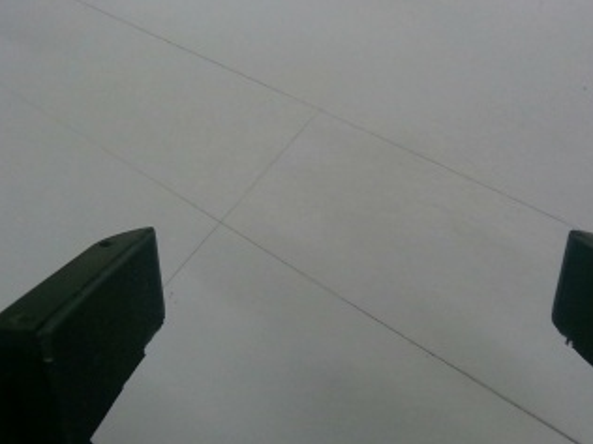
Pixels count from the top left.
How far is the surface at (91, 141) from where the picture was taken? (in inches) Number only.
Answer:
10.2
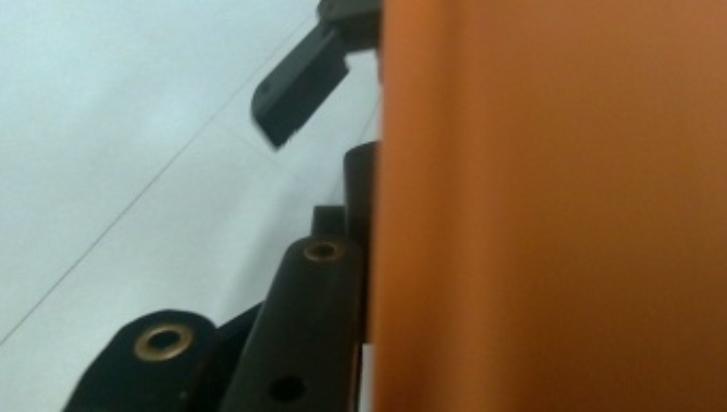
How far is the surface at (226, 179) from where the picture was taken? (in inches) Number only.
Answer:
10.8
